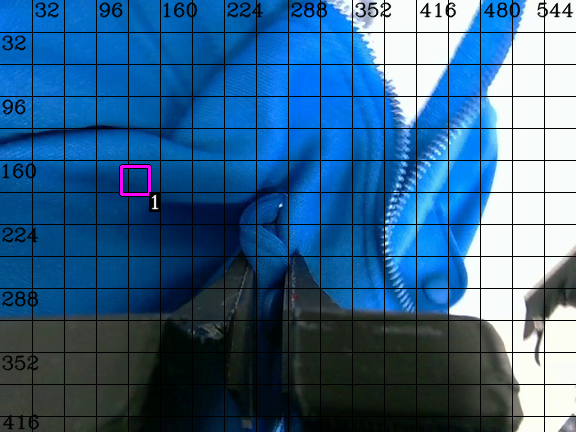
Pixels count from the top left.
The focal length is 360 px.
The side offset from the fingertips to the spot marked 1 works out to 4.3 centimetres left.
